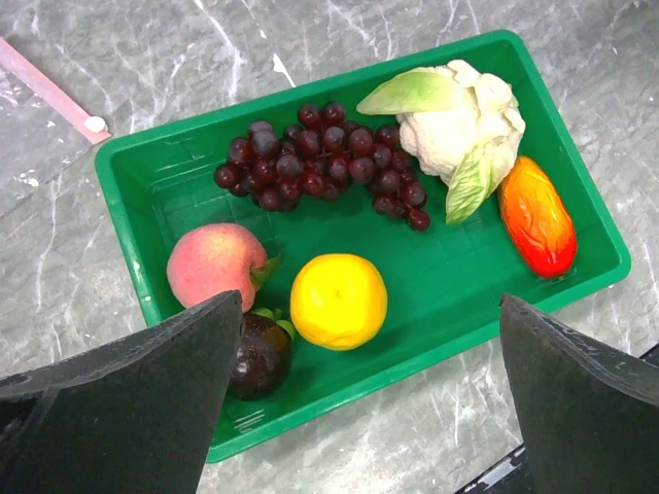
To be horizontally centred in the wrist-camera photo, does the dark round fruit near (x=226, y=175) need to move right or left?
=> Right
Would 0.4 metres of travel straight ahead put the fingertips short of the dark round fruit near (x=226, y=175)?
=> Nope
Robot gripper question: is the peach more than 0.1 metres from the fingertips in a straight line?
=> Yep
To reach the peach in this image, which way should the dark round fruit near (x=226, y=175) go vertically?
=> Down
